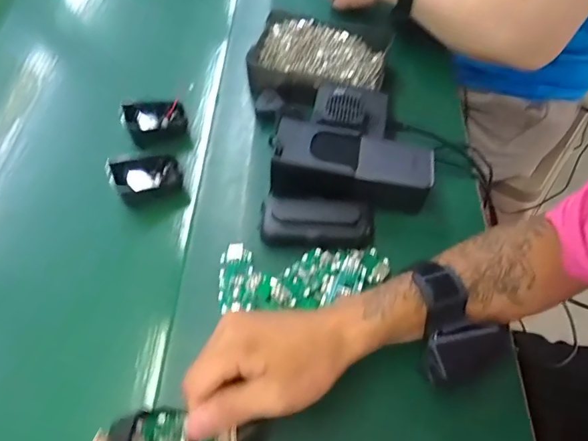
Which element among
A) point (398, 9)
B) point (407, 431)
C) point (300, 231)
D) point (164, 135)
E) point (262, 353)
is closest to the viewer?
point (262, 353)

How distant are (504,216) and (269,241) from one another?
545mm

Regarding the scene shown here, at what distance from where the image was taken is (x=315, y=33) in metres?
0.55

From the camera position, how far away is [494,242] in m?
0.36

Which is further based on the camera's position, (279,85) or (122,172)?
(279,85)

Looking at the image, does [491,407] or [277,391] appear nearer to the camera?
[277,391]

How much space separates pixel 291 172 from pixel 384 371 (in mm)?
197

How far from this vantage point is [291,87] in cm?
51.3

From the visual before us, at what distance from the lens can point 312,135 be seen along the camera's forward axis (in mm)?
434

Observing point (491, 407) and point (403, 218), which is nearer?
point (491, 407)

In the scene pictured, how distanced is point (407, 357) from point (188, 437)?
174 mm

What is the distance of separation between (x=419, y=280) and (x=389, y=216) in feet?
0.42

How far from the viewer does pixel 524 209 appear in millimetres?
776

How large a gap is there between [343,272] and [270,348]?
0.14 metres

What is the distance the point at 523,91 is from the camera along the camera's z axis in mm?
643

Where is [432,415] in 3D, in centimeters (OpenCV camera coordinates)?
(10.9, 15.3, 34.0)

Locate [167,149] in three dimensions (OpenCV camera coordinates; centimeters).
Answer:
(-14.4, -8.2, 51.3)

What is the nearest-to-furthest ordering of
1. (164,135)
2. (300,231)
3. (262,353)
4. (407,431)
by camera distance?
(262,353)
(407,431)
(300,231)
(164,135)

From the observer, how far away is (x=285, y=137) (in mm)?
426

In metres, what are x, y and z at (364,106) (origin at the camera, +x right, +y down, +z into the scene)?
(0.075, -0.122, 0.464)

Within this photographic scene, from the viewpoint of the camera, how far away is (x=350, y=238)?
1.360ft

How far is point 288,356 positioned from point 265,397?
30 millimetres

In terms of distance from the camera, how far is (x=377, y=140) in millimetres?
437
